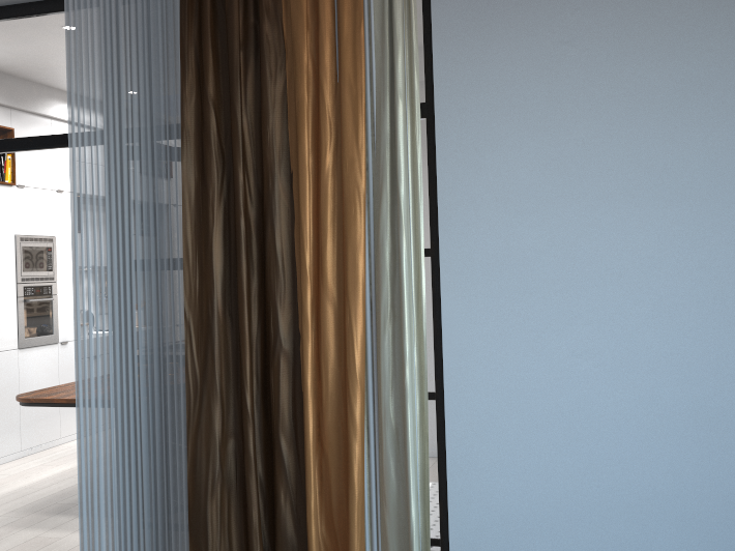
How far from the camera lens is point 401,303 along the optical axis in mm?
2976

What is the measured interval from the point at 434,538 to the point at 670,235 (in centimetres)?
134

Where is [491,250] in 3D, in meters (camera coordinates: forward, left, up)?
(3.02, -0.40, 0.08)

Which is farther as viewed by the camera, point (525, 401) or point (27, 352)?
point (27, 352)

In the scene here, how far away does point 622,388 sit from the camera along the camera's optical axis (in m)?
2.92

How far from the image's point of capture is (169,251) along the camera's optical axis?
3295 mm

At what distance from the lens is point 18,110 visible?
3741 millimetres

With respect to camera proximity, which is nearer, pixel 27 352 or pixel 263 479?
pixel 263 479

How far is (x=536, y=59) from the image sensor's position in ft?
9.76

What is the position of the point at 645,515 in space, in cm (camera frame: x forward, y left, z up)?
(291, -87, -75)

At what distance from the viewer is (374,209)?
307cm

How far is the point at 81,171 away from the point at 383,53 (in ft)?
4.00

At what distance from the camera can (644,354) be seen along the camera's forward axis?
9.53 feet

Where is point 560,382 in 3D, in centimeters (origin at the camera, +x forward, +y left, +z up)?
(297, -62, -34)

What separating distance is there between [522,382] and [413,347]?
368mm

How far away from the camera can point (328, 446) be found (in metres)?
3.07

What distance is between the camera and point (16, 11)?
373 centimetres

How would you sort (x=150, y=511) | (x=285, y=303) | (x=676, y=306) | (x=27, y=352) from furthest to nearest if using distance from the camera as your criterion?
(x=27, y=352)
(x=150, y=511)
(x=285, y=303)
(x=676, y=306)

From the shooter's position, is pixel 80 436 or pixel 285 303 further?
pixel 80 436

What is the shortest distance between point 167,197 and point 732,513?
84.0 inches

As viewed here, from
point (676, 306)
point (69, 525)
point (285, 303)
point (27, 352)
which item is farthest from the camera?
point (27, 352)

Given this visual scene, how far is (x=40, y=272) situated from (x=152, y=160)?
545 centimetres

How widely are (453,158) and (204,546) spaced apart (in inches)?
60.4
